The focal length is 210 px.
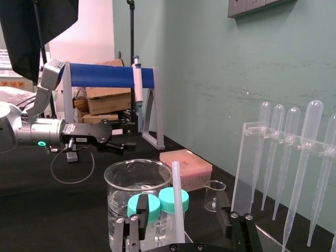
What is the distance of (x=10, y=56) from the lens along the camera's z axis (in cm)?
99.4

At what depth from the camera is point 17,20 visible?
985 millimetres

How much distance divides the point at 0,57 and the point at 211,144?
2.138m

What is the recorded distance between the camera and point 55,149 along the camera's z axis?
440 mm

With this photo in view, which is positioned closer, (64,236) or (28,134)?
(64,236)

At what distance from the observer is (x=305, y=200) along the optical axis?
628 millimetres

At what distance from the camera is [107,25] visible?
2415mm

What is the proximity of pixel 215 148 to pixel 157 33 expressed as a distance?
36.91 inches

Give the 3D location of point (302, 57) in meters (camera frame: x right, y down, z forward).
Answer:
(0.396, -0.214, 0.614)

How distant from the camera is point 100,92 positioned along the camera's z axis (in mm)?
1845

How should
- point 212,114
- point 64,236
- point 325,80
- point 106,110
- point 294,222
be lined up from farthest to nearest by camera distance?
point 106,110, point 212,114, point 325,80, point 294,222, point 64,236

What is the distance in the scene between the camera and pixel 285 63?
0.659m

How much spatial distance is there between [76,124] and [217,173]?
0.369m

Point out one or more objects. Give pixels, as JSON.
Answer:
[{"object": "stirring rod", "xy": [177, 204]}]

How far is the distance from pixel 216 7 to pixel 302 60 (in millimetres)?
485

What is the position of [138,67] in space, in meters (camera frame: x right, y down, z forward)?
(-0.097, -0.190, 0.641)

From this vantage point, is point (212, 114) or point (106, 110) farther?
point (106, 110)

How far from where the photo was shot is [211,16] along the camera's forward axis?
0.947 metres
